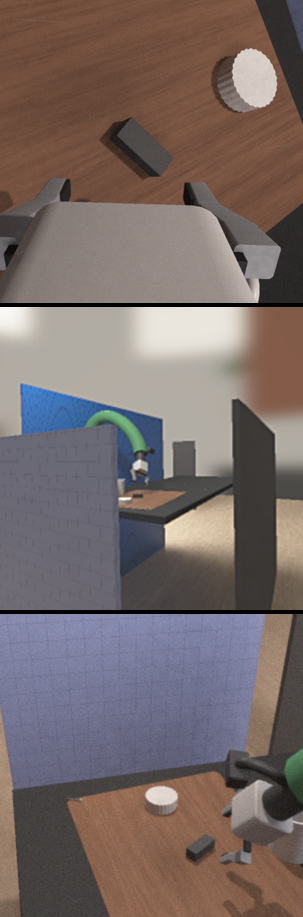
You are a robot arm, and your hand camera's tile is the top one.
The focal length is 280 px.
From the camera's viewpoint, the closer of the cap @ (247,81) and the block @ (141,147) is the block.
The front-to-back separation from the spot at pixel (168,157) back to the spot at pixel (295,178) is 9.6 centimeters.
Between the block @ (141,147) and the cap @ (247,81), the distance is 13.0 centimeters.
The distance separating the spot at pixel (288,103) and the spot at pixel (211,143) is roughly 12.2 centimeters.
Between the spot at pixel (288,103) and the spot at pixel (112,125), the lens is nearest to the spot at pixel (112,125).
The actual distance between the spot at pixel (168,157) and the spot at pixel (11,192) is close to 12.3 centimeters.
